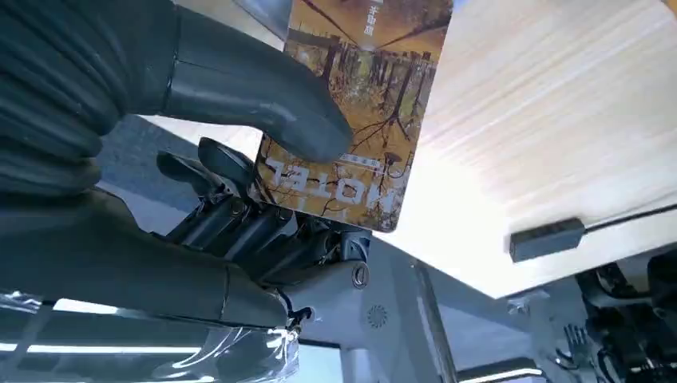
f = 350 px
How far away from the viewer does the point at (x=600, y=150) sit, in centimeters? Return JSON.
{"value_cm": 25.7}
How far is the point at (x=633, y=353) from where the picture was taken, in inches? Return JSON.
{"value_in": 60.2}
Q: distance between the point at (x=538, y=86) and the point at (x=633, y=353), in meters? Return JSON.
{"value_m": 1.953}
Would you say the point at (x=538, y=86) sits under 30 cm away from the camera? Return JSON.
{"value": true}
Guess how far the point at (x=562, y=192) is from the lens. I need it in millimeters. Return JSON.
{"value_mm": 303}
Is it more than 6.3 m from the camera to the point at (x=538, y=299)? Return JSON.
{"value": false}
